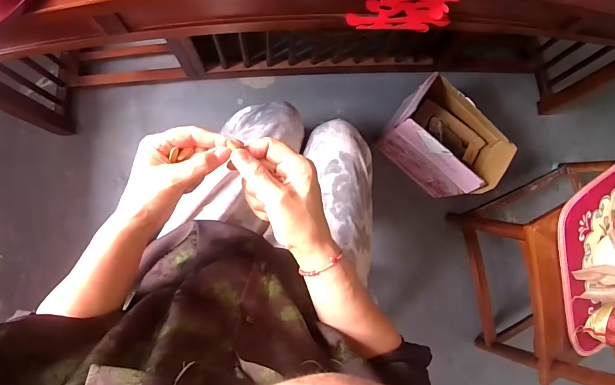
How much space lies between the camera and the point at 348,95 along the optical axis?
1.164 m

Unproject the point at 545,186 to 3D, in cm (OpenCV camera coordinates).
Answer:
(76.8, 0.9, 108.8)

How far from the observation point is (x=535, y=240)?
2.355ft

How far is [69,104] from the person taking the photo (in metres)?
1.005

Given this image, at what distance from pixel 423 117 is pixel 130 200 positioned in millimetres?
806

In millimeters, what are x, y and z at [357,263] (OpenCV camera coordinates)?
(77, 107, 583)

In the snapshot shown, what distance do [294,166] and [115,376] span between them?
246 mm

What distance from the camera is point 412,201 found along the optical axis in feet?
3.830

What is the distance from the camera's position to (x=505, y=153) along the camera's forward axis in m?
0.905

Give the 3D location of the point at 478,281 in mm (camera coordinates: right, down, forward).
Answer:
(491, 260, 1021)

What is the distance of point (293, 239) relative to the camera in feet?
1.220

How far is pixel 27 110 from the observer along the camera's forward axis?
813 mm

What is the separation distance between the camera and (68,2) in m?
0.371

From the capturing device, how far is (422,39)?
3.113ft

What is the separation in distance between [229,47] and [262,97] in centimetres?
22.5
